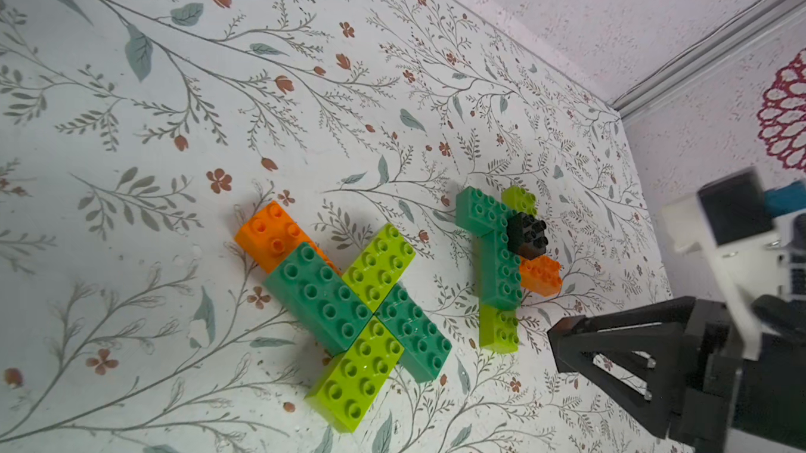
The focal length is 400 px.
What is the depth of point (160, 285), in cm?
23.2
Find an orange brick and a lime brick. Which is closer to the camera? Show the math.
Orange brick: at (540, 271), depth: about 39.9 cm
Lime brick: at (353, 380), depth: about 24.5 cm
Compare the depths: 24.5 < 39.9
Closer: lime brick
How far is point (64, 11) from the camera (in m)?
0.243
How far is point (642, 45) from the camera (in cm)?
71.1
